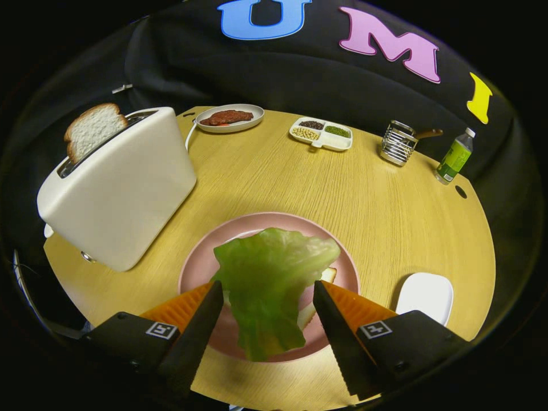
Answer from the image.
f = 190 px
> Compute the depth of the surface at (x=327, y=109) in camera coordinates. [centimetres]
Roughly 55.5 cm from the viewpoint.
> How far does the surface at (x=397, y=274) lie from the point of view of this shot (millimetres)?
214 mm or so.
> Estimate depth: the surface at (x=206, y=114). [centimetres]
The camera is 51.7 cm from the surface at (x=206, y=114).
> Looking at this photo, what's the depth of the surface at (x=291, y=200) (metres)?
0.309 m from the camera.
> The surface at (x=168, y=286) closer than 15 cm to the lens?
No
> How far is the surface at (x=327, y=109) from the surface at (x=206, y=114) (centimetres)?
They're about 40.8 cm apart.
